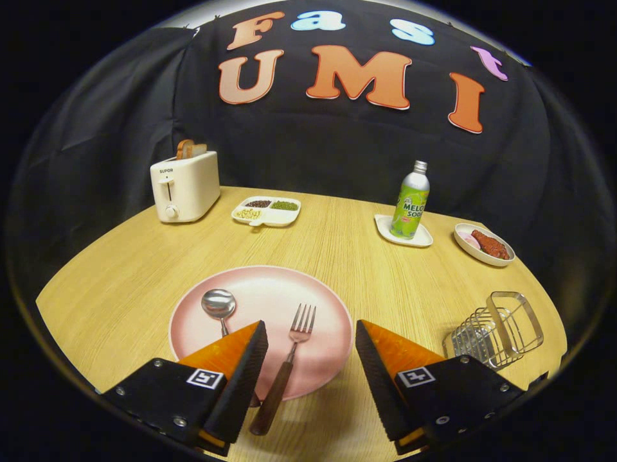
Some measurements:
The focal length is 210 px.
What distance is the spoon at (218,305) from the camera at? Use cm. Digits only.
22.9
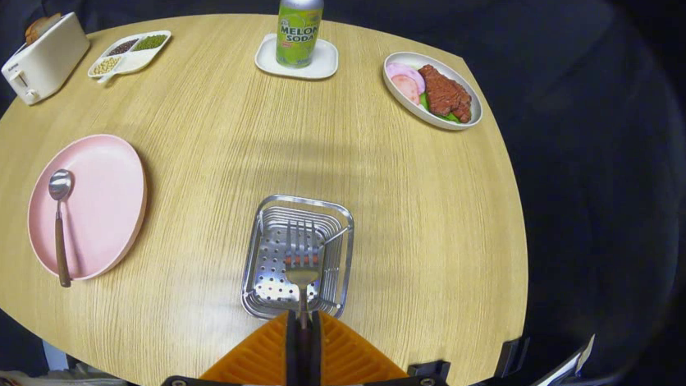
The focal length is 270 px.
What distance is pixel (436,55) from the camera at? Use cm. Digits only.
55.2
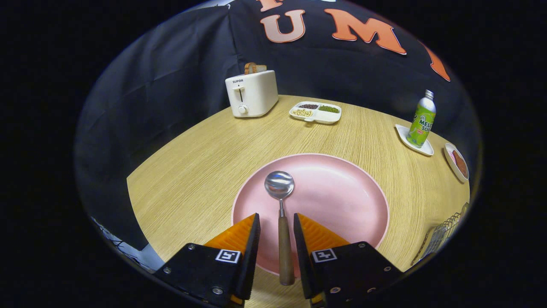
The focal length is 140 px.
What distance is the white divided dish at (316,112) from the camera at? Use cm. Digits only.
41.3
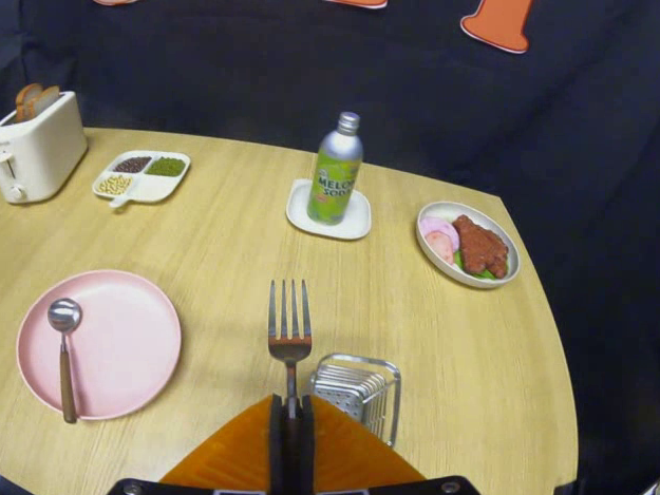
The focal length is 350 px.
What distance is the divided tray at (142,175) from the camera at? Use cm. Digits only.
54.3
